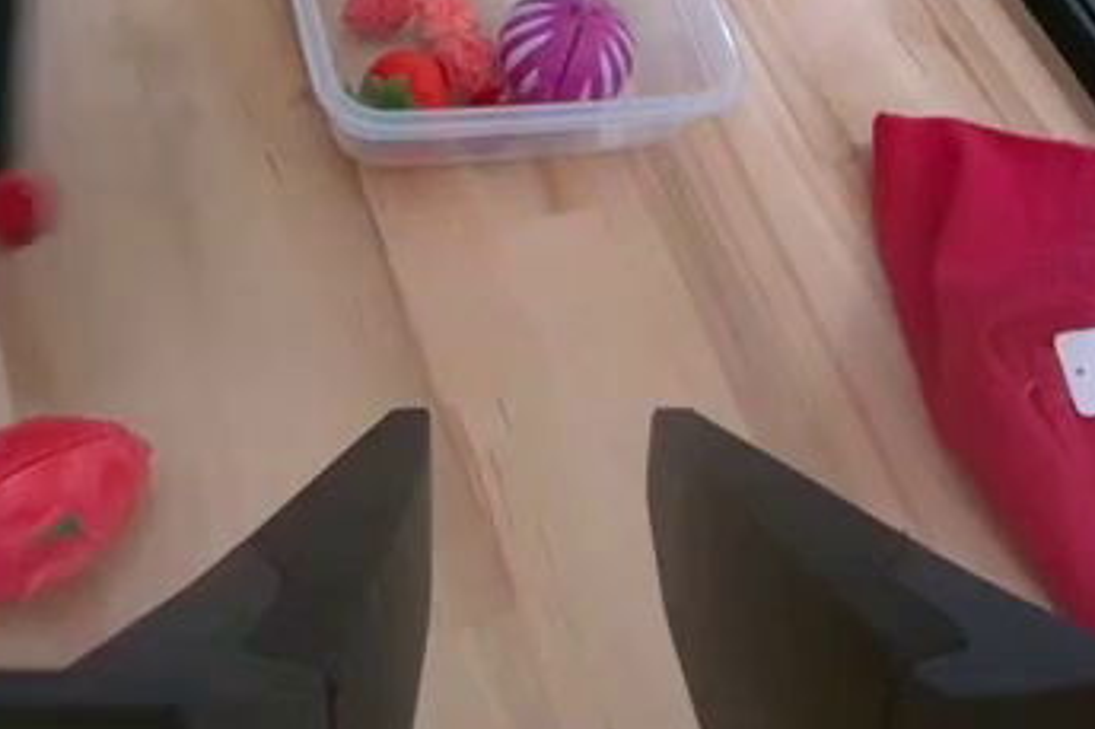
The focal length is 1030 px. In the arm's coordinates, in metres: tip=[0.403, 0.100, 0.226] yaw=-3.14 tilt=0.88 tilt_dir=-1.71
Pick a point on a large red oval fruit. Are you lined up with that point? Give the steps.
Large red oval fruit: pixel (36, 491)
Spot straight below the gripper: (355, 703)
Offset right in the image ≈ -0.094 m
Offset up in the image ≈ 0.046 m
Image right, in the arm's axes = (cos(yaw), sin(yaw)) = (cos(-3.14), sin(-3.14)) = (-1.000, -0.002)
Image up, in the arm's axes = (-sin(yaw), cos(yaw)) = (0.002, -1.000)
Move = offset right × image right + offset up × image up = -0.094 × (-1.000, -0.002) + 0.046 × (0.002, -1.000) = (0.094, -0.046) m
New position = tip + move = (0.403, 0.100) + (0.094, -0.046) = (0.497, 0.054) m
Length of the move = √(0.094² + (-0.046)²) = 0.105 m
Lined up (within 0.02 m)? 0.105 ≥ 0.02, so no
